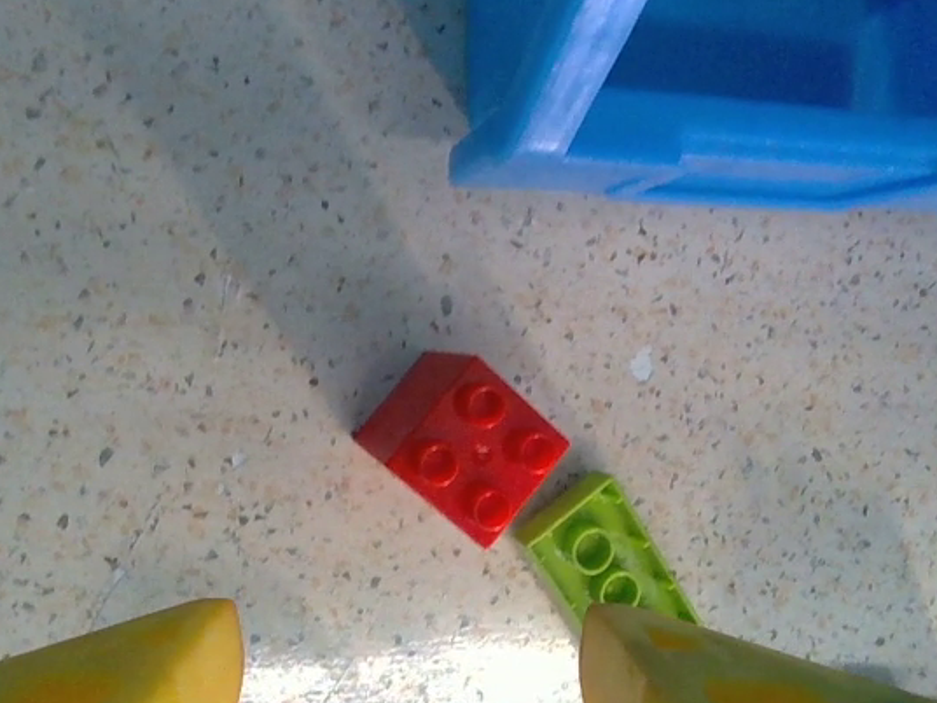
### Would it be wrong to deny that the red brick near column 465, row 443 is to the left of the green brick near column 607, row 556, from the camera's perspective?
yes

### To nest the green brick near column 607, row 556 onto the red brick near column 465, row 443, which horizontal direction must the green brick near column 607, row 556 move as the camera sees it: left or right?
left

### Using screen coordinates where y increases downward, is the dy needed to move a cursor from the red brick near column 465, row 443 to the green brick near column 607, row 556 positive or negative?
positive

